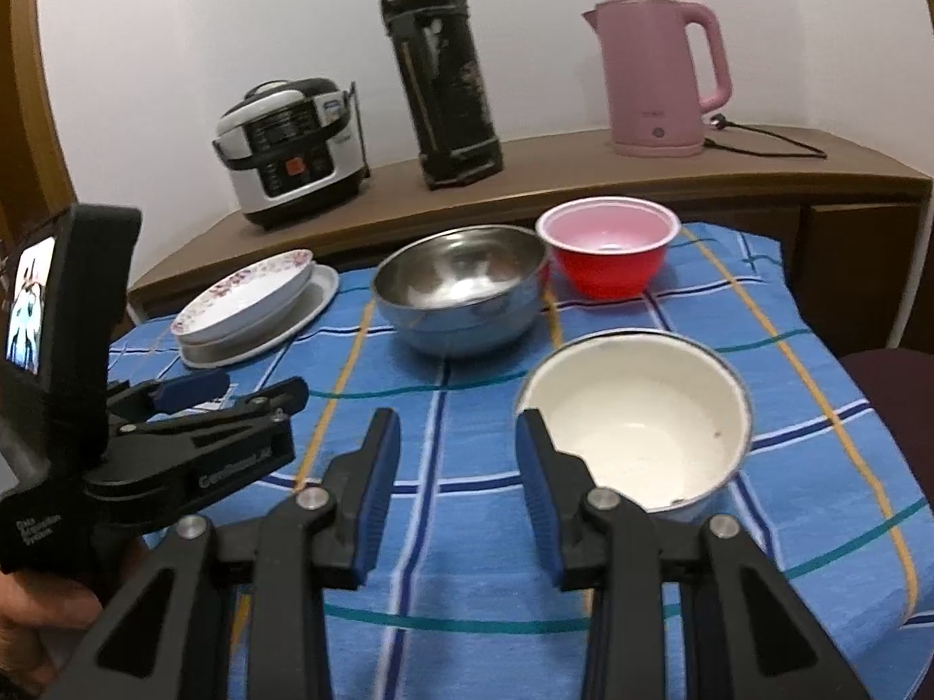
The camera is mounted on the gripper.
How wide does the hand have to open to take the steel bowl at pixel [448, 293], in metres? 0.108
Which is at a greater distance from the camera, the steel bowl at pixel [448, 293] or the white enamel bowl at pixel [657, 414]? steel bowl
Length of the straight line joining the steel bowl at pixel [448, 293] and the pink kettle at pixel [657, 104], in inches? 15.5
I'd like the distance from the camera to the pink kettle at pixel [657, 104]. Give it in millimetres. 442
